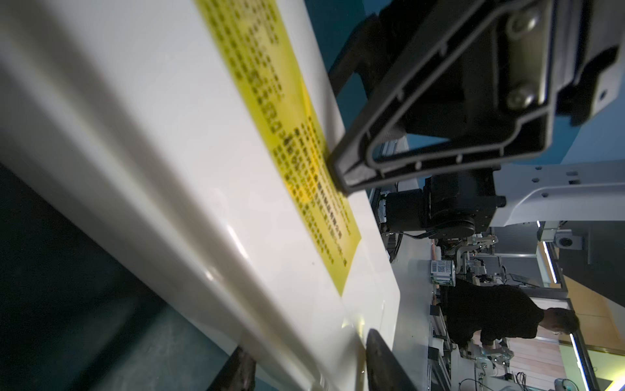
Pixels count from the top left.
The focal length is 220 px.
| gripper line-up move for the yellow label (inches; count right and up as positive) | (-0.6, 4.0) |
